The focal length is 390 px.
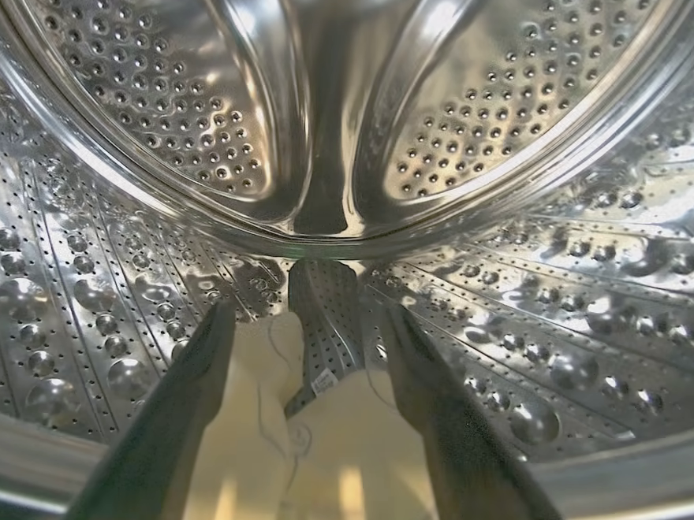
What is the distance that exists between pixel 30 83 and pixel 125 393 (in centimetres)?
19.8

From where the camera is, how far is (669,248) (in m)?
0.206

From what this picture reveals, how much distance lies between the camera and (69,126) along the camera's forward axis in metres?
0.233

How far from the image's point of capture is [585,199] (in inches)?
9.83

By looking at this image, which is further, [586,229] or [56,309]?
[586,229]

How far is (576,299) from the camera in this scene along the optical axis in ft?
0.732

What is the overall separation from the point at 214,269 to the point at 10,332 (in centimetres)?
12.3

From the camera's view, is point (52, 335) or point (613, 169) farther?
point (613, 169)

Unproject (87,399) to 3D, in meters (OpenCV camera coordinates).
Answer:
(-0.118, 0.064, 0.165)

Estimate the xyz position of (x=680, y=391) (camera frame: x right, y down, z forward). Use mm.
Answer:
(142, 56, 171)

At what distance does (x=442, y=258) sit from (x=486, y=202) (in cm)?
5.1

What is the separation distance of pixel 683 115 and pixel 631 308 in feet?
0.391

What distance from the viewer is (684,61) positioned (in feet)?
0.745

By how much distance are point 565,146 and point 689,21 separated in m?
0.090

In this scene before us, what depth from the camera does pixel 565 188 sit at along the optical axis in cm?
26.2

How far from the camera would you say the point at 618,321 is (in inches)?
8.05

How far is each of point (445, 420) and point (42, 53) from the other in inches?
11.65

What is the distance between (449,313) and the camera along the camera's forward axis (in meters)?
0.259

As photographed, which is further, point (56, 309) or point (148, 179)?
point (148, 179)

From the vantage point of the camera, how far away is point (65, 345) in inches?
6.77

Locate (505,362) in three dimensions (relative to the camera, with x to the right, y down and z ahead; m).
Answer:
(0.088, 0.057, 0.222)
